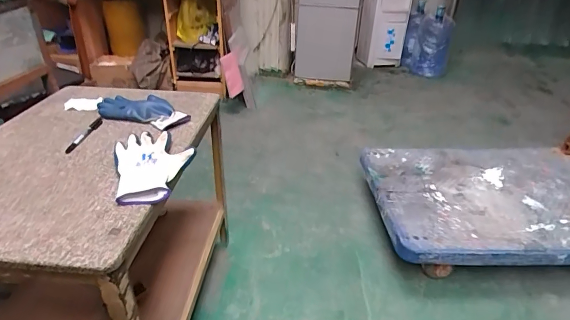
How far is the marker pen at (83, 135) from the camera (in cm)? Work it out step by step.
Edges: (65, 152), (102, 118)
Actual size across the line of sight ≈ 10.3 cm
Apparent size = √((102 − 65)² + (152 − 118)²) = 50 px
Focal length ≈ 390 px
Distance from the camera = focal length × actual size / apparent size = 390 × 10.3 / 50 = 80.3 cm
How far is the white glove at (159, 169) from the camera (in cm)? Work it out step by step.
Edges: (114, 151), (196, 151)
Actual size across the line of sight ≈ 14.7 cm
Apparent size = 196 − 114 = 82 px
Distance from the camera = focal length × actual size / apparent size = 390 × 14.7 / 82 = 69.9 cm
